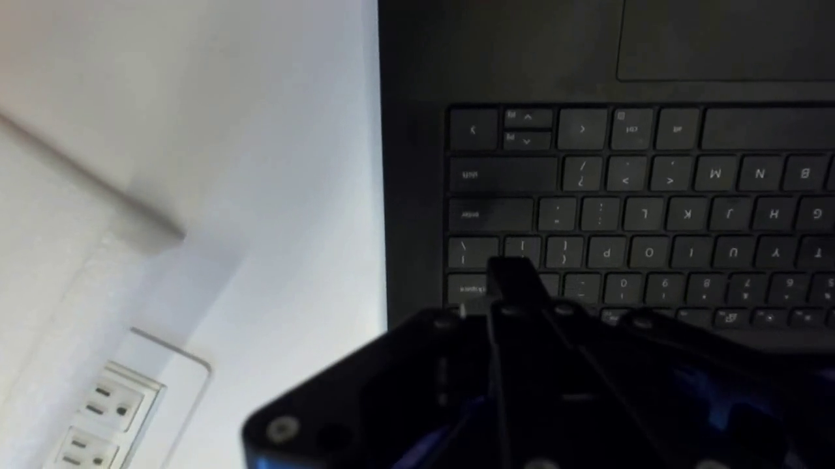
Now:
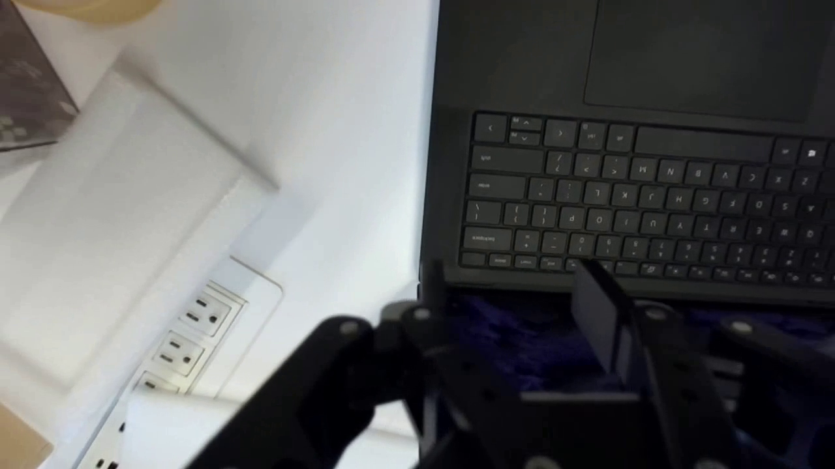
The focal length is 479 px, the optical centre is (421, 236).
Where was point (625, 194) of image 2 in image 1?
[688, 212]
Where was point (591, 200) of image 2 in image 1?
[635, 225]
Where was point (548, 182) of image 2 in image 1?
[567, 203]
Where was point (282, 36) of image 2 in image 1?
[152, 18]
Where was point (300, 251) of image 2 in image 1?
[225, 318]
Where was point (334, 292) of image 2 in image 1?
[279, 367]
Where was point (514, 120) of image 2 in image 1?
[509, 114]
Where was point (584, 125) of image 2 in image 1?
[620, 113]
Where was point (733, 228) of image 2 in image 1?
out of view
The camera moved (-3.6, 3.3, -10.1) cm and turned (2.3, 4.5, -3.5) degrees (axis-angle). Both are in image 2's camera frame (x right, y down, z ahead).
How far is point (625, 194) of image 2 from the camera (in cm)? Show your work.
Same point in image 1: (688, 212)
Lens distortion: small
Corrected for the turn = (688, 212) rotated by (-2.3, -4.5, 3.5) degrees = (641, 246)
Parallax in y = 246 - 194 = 52 px
Pixels from centre = 246 - 236 = 10 px
Depth = (focal length · move down - pixels from centre · move ahead) / parallax = (479 · 3.3 - 10 · (-10.1)) / 52 = (1580.7 - (-101)) / 52 = 1681.7 / 52 = 32.3 cm
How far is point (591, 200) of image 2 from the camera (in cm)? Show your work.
Same point in image 1: (635, 225)
Lens distortion: small
Corrected for the turn = (635, 225) rotated by (-2.3, -4.5, 3.5) degrees = (591, 256)
Parallax in y = 256 - 200 = 56 px
Pixels from centre = 256 - 236 = 20 px
Depth = (focal length · move down - pixels from centre · move ahead) / parallax = (479 · 3.3 - 20 · (-10.1)) / 56 = (1580.7 - (-202)) / 56 = 1782.7 / 56 = 31.8 cm
